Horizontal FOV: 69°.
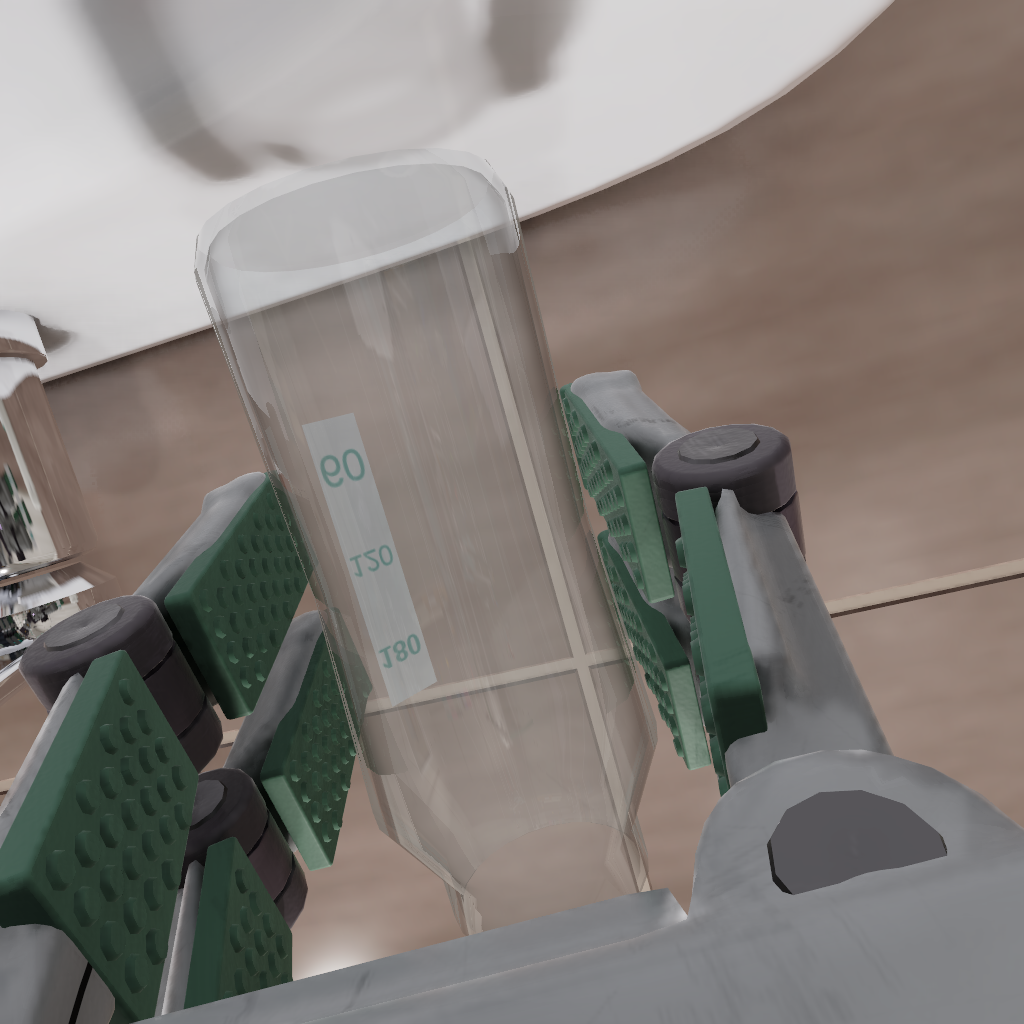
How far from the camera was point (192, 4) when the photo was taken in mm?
130

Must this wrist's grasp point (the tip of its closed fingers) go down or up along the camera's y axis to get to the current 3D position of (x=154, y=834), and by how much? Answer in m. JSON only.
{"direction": "down", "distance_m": 0.019}

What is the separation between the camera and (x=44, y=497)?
8.65 inches

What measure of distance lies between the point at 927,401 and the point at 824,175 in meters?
0.084

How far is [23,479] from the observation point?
8.49 inches

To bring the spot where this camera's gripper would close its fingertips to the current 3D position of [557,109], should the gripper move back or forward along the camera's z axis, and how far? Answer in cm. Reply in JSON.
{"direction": "forward", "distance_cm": 5.5}

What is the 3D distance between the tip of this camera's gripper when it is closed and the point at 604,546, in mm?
30

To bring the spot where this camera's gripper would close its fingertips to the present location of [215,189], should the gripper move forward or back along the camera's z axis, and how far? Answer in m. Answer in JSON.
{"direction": "forward", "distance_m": 0.046}

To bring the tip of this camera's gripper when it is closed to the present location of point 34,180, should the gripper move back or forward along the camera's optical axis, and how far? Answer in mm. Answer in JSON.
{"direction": "forward", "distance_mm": 27}

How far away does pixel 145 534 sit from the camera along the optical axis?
0.308 m

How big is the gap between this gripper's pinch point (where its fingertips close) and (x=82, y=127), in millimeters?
119

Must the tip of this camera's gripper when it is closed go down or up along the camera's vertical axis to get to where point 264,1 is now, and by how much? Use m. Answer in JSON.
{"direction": "up", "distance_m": 0.100}

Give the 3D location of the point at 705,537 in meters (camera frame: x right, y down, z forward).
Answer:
(0.018, 0.002, 0.070)

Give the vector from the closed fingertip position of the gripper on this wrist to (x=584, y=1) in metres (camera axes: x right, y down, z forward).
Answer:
(0.022, -0.107, 0.008)

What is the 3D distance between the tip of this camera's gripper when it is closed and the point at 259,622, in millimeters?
34

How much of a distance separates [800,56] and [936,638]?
20.0 cm

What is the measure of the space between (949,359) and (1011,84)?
0.086 meters

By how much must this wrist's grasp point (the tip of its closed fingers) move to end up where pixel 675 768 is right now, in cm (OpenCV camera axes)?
(7.4, 8.8, 16.5)

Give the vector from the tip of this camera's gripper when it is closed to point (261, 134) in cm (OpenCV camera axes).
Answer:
(-4.3, -9.1, 2.5)

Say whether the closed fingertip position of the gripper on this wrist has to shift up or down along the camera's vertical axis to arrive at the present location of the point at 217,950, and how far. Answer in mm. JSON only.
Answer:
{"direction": "down", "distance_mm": 34}
